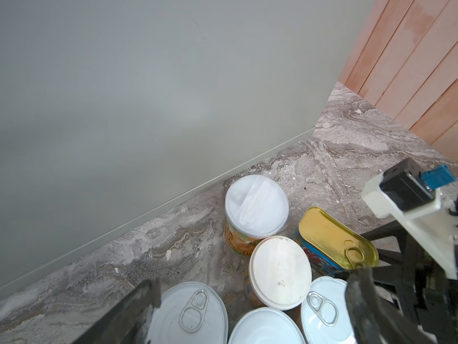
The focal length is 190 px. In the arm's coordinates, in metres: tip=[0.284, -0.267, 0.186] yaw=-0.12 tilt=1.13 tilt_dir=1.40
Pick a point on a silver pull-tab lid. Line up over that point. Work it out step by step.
Silver pull-tab lid: at (191, 318)
Going straight down, the gripper lands at: (231, 319)
Offset right in the picture ≈ -0.040 m
Offset up in the picture ≈ -0.003 m
Picture right, in the arm's axes = (cos(yaw), sin(yaw)) = (cos(-0.12), sin(-0.12)) = (0.993, -0.120)
Picture up, in the arm's axes = (-sin(yaw), cos(yaw)) = (0.120, 0.993)
Move = offset right × picture right + offset up × picture up = -0.040 × (0.993, -0.120) + (-0.003) × (0.120, 0.993) = (-0.040, 0.002) m
Goal = tip + move = (0.284, -0.267) + (-0.040, 0.002) = (0.244, -0.265) m
Distance to move = √((-0.040)² + 0.002²) = 0.040 m
Lined up before the move (within 0.02 m)? 0.040 ≥ 0.02, so no
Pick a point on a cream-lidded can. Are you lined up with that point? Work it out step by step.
Cream-lidded can: at (256, 199)
Going straight down, the gripper lands at: (231, 319)
Offset right in the picture ≈ 0.019 m
Offset up in the picture ≈ 0.102 m
Picture right, in the arm's axes = (cos(yaw), sin(yaw)) = (cos(-0.12), sin(-0.12)) = (0.993, -0.120)
Picture up, in the arm's axes = (-sin(yaw), cos(yaw)) = (0.120, 0.993)
Move = offset right × picture right + offset up × picture up = 0.019 × (0.993, -0.120) + 0.102 × (0.120, 0.993) = (0.031, 0.099) m
Goal = tip + move = (0.284, -0.267) + (0.031, 0.099) = (0.315, -0.168) m
Distance to move = √(0.031² + 0.099²) = 0.104 m
Lined up (within 0.02 m)? 0.104 ≥ 0.02, so no
